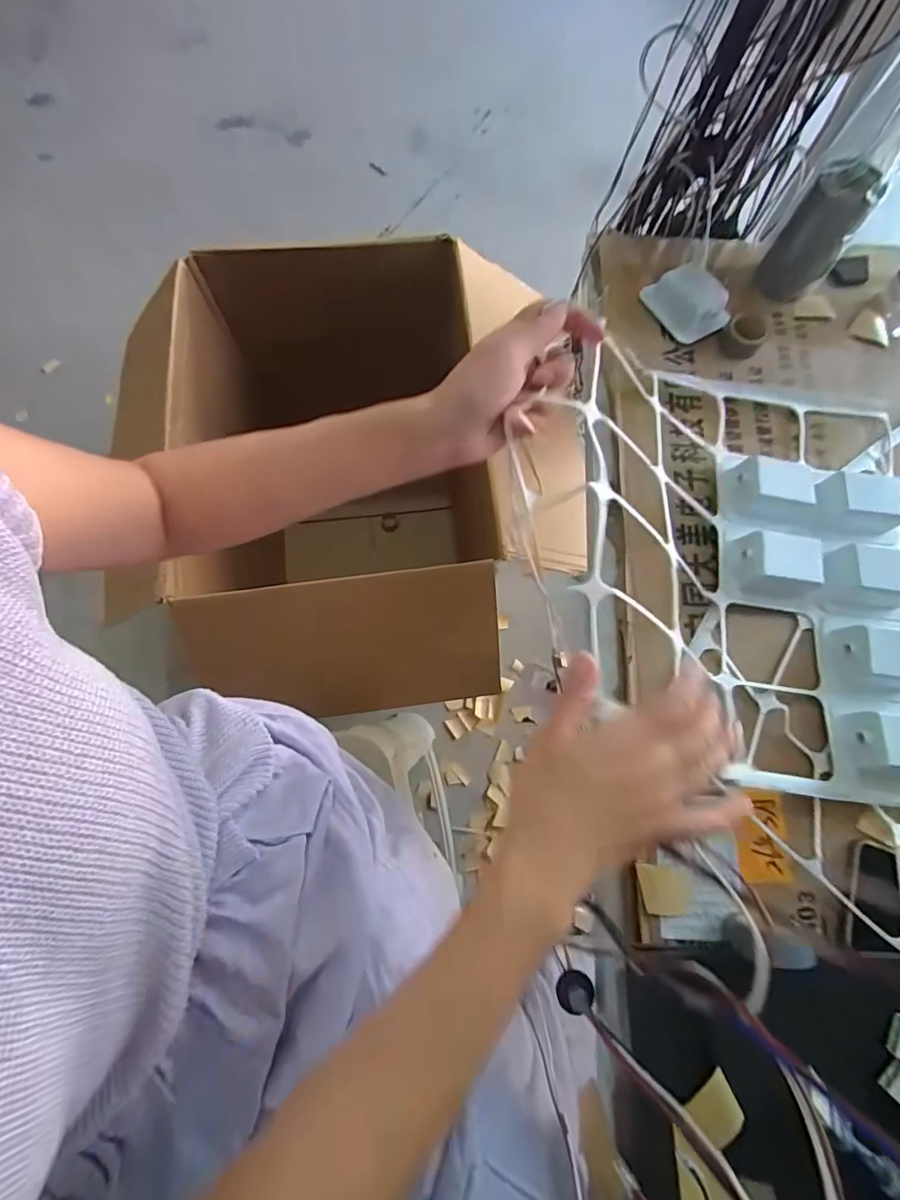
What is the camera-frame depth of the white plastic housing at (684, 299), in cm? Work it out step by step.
Edges: (666, 271), (715, 333)
Real span parallel to the image plane ≈ 7.8 cm
Span in pixels = √((715 − 666)² + (333 − 271)²) = 79 px
Focal length ≈ 510 px
Depth = focal length × real span / span in pixels = 510 × 7.8 / 79 = 50.4 cm
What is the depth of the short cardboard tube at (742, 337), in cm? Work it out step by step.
Edges: (717, 337), (766, 337)
Real span parallel to the image plane ≈ 4.8 cm
Span in pixels = 766 − 717 = 49 px
Depth = focal length × real span / span in pixels = 510 × 4.8 / 49 = 50.0 cm
